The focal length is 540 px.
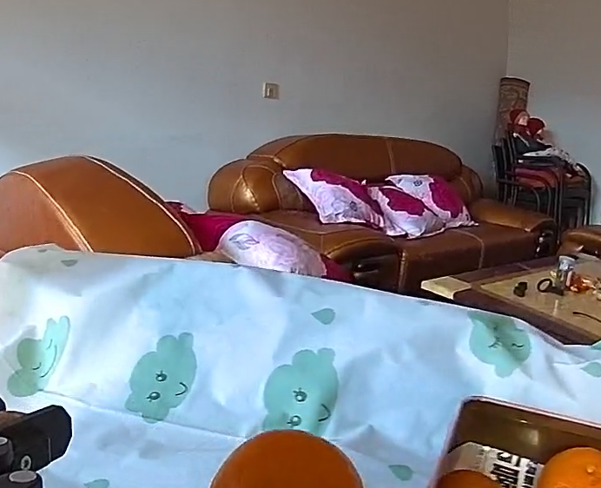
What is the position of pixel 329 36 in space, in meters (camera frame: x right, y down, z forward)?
(0.184, -1.309, 3.146)

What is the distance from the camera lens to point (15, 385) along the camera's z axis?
1.044 ft

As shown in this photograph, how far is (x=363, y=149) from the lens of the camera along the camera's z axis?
315.2 centimetres

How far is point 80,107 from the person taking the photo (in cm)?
228.7

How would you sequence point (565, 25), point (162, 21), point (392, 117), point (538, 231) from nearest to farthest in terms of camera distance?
point (162, 21) < point (538, 231) < point (392, 117) < point (565, 25)

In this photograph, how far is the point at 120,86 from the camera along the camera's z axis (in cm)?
239.1

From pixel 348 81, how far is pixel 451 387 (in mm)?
3226

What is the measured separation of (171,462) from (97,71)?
7.925ft

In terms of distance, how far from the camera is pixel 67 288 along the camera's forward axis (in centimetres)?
36.5

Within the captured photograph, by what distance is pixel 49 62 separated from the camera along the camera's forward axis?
2.142 m

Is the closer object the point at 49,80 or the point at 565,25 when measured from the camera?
the point at 49,80

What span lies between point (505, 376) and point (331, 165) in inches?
105.56

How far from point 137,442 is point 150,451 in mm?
13

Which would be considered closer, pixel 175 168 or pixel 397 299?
pixel 397 299

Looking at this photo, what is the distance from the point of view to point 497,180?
4.305m

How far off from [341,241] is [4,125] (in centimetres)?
155.1

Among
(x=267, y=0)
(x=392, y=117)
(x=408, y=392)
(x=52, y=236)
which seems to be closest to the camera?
(x=408, y=392)

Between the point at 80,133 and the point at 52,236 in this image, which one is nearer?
the point at 52,236

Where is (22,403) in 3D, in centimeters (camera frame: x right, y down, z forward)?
(-18.5, 9.7, 30.7)

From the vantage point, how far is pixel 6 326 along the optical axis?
356mm

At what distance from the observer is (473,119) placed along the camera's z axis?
4224 millimetres

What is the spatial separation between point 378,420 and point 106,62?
245.0cm

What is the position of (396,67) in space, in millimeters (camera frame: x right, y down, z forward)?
(659, -1260, 3561)
